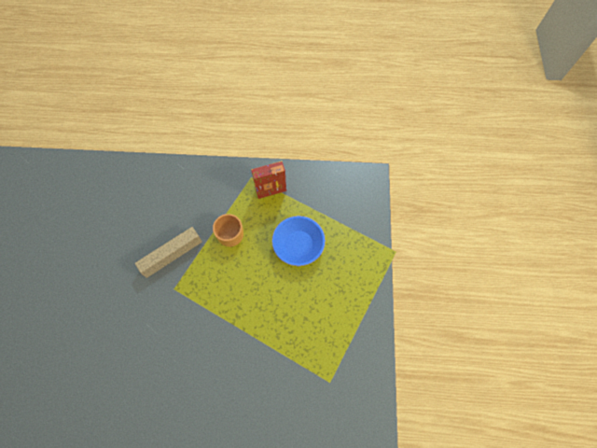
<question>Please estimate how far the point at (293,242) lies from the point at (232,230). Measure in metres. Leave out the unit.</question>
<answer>0.118</answer>
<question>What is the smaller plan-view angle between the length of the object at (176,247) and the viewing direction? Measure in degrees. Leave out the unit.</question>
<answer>54</answer>
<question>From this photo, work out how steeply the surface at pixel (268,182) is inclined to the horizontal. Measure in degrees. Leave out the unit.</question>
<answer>90</answer>
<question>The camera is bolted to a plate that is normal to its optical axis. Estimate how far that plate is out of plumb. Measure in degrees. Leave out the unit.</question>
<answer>68</answer>
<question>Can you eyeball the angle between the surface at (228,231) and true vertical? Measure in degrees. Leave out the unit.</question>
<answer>90</answer>
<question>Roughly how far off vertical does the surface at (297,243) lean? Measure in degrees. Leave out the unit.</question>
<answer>90</answer>
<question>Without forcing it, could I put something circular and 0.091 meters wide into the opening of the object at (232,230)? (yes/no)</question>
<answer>No</answer>
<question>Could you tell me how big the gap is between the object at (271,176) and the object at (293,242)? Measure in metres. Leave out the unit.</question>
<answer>0.068</answer>
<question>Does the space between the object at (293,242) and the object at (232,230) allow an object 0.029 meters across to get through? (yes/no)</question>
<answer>Yes</answer>
